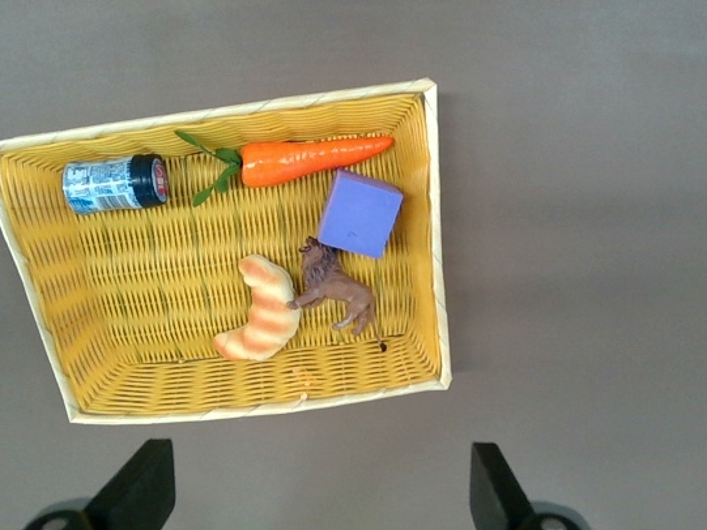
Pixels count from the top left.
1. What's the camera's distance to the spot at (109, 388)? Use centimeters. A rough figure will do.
From the viewpoint of this photo, the spot at (109, 388) is 53 centimeters away.
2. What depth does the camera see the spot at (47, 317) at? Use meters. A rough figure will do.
Looking through the camera, the spot at (47, 317) is about 0.48 meters away.
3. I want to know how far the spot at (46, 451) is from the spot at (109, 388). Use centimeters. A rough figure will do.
The distance of the spot at (46, 451) from the spot at (109, 388) is about 14 centimeters.
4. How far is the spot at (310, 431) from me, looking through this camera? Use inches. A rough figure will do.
The z-distance from the camera to the spot at (310, 431) is 23 inches.
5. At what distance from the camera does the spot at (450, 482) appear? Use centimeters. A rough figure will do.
Looking through the camera, the spot at (450, 482) is about 61 centimeters away.
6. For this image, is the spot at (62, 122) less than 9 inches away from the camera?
No.
